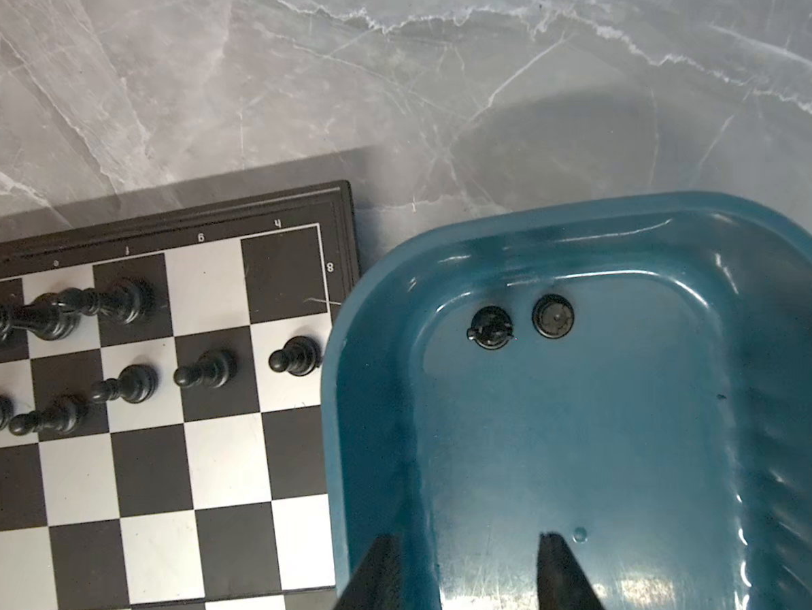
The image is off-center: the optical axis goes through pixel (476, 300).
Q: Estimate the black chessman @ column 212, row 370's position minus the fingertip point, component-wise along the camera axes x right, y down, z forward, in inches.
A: [-4.1, -0.9, 3.7]
